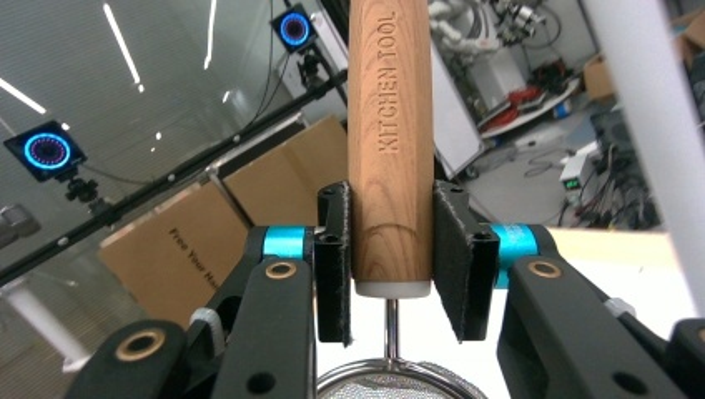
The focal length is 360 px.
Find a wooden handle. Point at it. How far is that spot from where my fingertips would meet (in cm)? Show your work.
Where the fingertips would meet: at (380, 220), depth ≈ 11.2 cm
Wooden handle: at (389, 110), depth ≈ 11.1 cm
Forward = object depth - fingertip depth = 11.1 - 11.2 = -0.1 cm
Right of the fingertips ≈ 0.3 cm
Down from the fingertips ≈ -3.4 cm
Distance = √(forward² + right² + down²) = √((-0.1)² + 0.3² + (-3.4)²) = 3.4 cm
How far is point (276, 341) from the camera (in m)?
0.052
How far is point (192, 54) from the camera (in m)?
2.597
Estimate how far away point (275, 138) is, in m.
2.267
